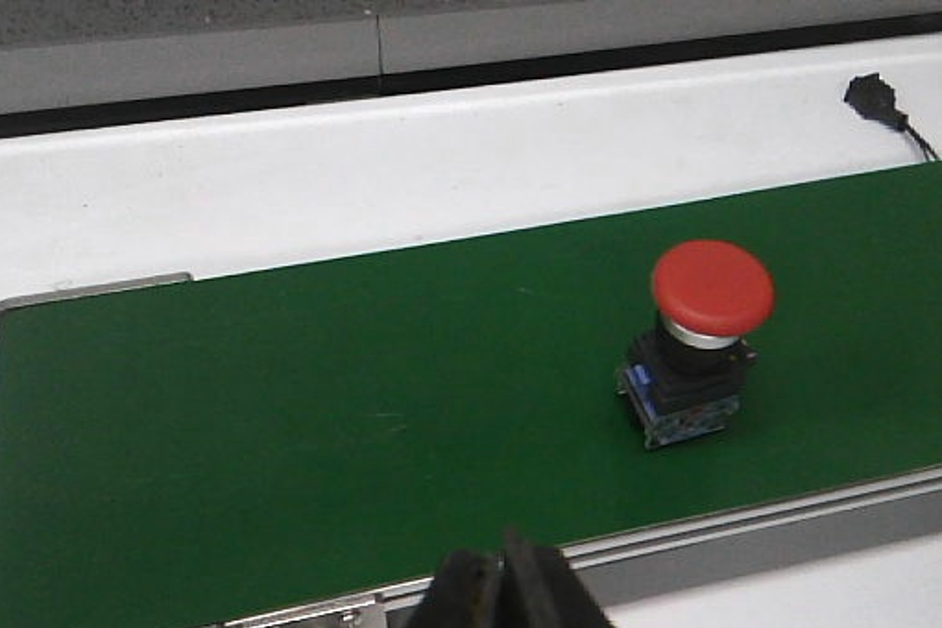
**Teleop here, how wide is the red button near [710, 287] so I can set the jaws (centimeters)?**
3.6 centimeters

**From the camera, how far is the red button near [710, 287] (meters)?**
0.278 meters

